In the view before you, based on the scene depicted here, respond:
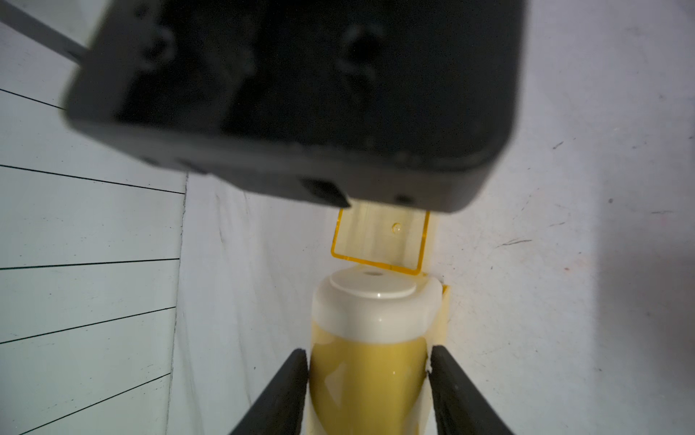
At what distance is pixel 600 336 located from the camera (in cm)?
11.2

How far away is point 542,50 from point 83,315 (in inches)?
16.45

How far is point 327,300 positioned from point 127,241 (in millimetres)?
295

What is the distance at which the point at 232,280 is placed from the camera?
0.218 m

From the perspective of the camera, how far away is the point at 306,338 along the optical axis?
0.179 metres

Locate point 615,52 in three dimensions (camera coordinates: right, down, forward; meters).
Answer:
(0.124, -0.074, 0.115)

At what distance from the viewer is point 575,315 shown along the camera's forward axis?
0.380 feet

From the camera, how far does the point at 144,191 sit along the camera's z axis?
26.5 centimetres

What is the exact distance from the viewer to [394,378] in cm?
7.3

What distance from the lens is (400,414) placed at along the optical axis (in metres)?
0.074

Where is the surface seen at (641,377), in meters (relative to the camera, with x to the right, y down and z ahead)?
(0.125, 0.065, 0.105)

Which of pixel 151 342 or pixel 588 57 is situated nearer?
pixel 588 57

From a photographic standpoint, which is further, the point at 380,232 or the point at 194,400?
the point at 194,400

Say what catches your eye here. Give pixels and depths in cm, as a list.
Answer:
- yellow pencil sharpener [368,377]: 7.2 cm

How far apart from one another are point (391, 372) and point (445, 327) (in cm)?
7.8

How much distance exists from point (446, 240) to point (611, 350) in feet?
0.272

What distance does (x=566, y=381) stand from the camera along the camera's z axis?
116mm

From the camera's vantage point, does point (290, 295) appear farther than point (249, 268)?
No
